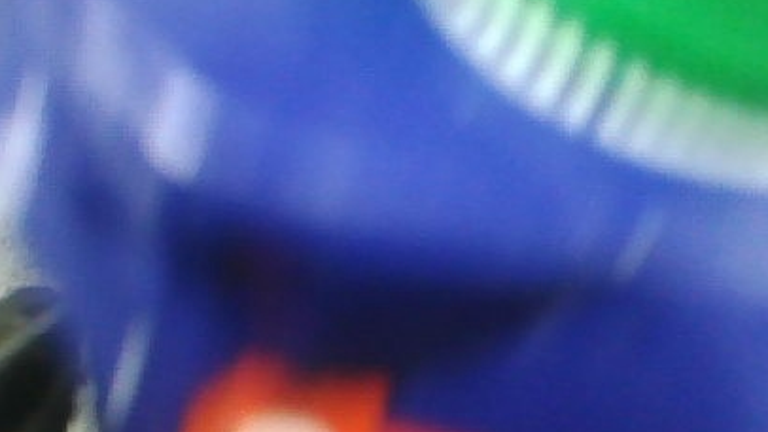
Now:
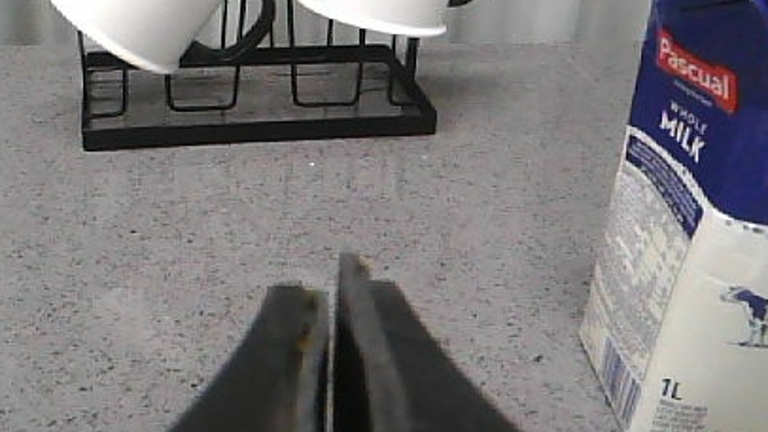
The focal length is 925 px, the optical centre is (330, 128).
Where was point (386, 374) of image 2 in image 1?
on the gripper
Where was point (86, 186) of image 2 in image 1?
out of view
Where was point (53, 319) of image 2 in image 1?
out of view
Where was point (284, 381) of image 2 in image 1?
on the gripper
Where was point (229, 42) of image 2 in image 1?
out of view
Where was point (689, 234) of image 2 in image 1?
out of view
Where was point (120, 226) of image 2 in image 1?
out of view
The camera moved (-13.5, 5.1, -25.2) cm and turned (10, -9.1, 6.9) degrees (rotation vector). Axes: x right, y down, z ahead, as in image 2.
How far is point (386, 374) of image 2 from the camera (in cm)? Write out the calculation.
Same point in image 1: it moves with the camera, so can't triangulate
Depth by eye ≈ 8.7 cm
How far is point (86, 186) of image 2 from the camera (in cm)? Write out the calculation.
Same point in image 1: out of view, so can't triangulate
Depth by eye ≈ 53.1 cm
